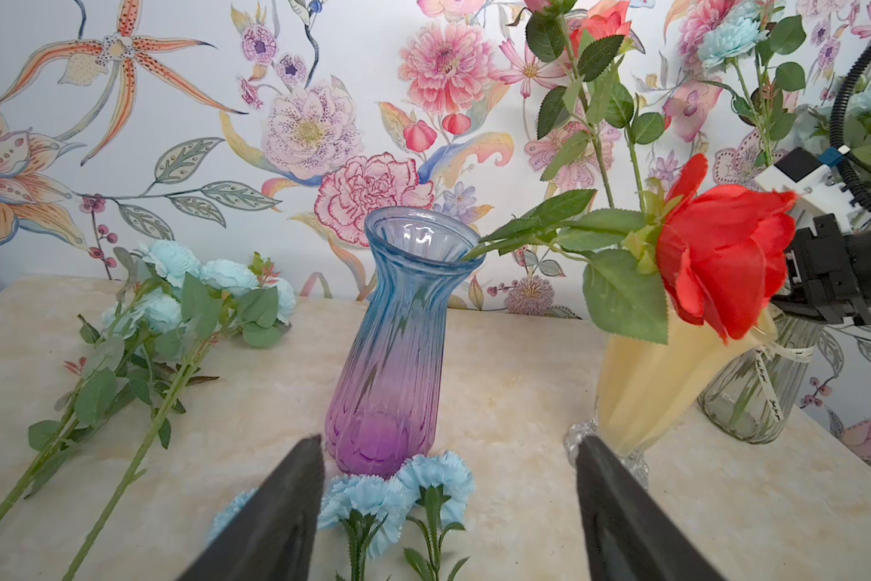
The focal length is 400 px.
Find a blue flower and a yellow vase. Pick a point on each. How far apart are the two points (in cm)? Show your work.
Blue flower: pixel (427, 473), depth ≈ 32.7 cm
Yellow vase: pixel (646, 373), depth ≈ 34.8 cm
Difference in the image plane ≈ 20.0 cm
Depth difference = 34.8 - 32.7 = 2.1 cm
Total distance = sqrt(difference in the image plane^2 + depth difference^2) = sqrt(20.0^2 + 2.1^2) = 20.1 cm
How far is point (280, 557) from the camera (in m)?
0.07
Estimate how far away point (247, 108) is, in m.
0.48
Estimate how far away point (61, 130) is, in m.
0.44
